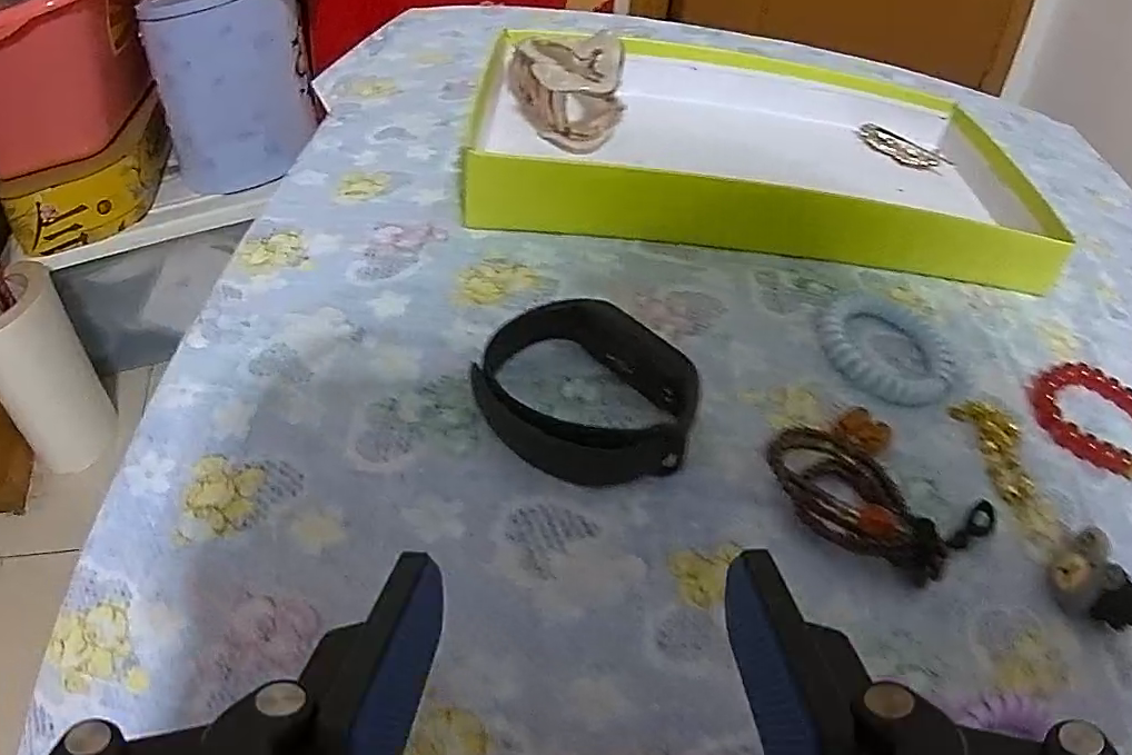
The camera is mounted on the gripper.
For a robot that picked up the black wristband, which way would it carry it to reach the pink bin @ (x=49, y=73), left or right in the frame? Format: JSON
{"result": "left"}
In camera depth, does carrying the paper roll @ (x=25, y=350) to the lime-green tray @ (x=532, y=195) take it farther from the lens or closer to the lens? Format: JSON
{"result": "closer"}
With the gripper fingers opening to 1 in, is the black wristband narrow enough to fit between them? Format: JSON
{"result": false}
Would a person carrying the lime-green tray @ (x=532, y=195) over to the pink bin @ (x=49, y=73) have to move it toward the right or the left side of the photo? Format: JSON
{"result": "left"}
